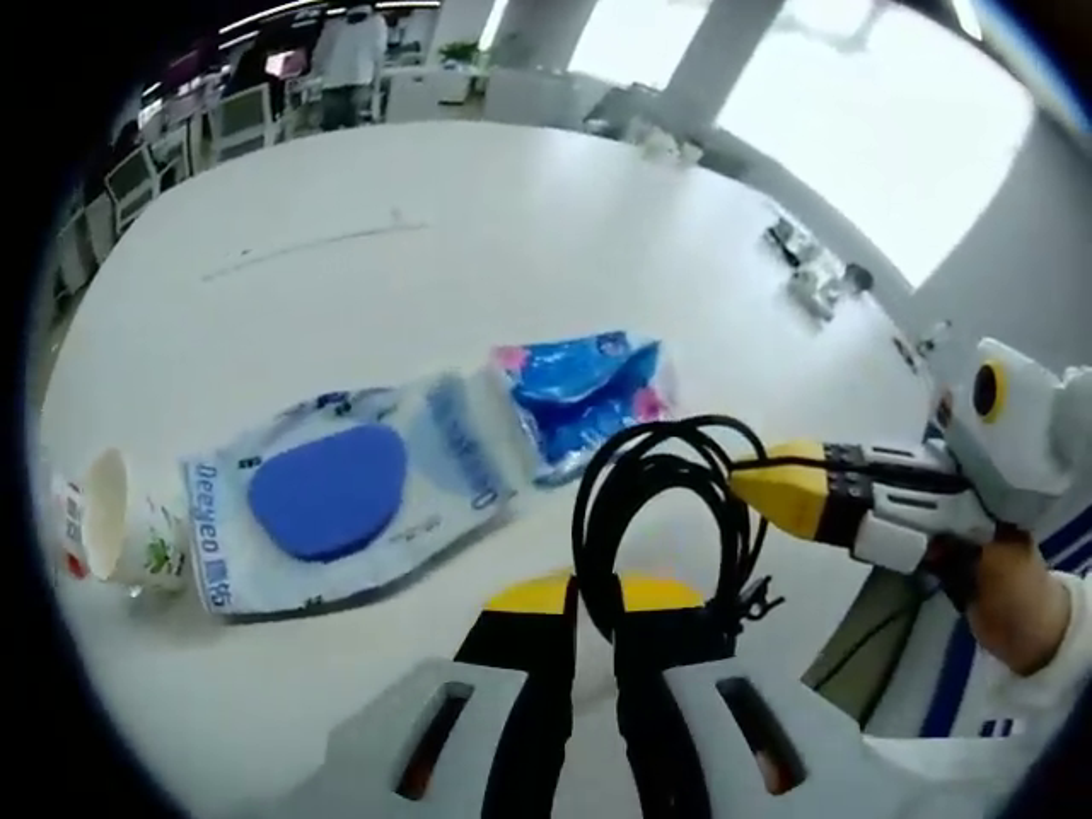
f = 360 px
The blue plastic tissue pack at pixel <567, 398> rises 3.9cm from the table.
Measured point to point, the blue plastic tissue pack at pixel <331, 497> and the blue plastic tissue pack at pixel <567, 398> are 16.1cm apart.
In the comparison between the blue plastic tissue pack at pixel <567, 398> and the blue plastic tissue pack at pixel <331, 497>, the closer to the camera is the blue plastic tissue pack at pixel <331, 497>.
